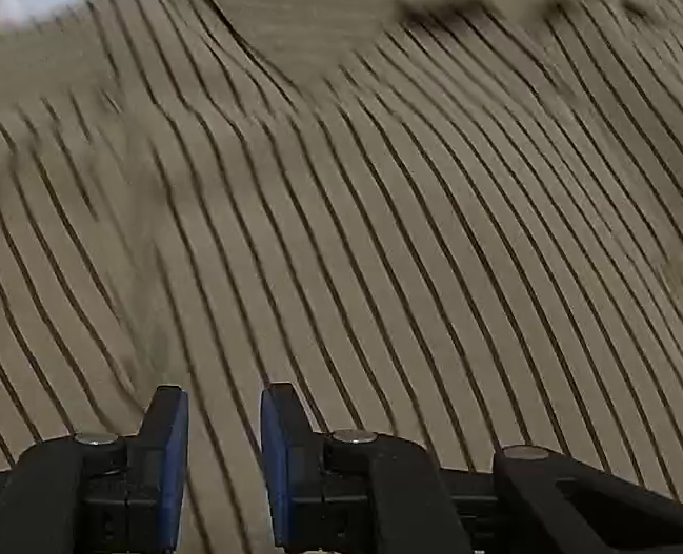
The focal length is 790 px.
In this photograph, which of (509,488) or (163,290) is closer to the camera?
(509,488)

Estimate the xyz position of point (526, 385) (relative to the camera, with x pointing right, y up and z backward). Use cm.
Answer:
(6.6, -3.9, -27.4)

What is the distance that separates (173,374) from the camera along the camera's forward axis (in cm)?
25.6

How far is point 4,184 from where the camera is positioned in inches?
10.83

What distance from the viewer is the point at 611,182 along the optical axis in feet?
1.110

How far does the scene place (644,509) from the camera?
0.087 meters

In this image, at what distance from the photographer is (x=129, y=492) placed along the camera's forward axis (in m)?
0.096

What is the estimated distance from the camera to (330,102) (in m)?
0.340

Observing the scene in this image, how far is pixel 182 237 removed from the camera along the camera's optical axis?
0.287 metres

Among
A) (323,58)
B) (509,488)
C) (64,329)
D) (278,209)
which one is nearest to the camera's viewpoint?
(509,488)

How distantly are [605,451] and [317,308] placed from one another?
115mm

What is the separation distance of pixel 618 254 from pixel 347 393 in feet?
0.436

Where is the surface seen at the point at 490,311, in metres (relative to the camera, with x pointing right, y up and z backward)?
(0.055, -0.013, -0.289)

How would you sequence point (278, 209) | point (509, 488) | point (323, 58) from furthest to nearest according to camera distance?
point (323, 58)
point (278, 209)
point (509, 488)

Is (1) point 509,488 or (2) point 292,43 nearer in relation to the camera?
(1) point 509,488

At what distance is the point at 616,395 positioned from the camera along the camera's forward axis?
27.7cm

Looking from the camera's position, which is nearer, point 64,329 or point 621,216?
point 64,329

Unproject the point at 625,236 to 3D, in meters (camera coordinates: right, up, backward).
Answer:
(0.122, 0.016, -0.322)

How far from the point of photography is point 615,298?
0.990ft

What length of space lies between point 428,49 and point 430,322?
0.155m

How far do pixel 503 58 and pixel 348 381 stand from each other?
0.640 ft

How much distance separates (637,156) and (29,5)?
31.0 cm

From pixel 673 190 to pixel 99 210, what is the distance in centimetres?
24.9
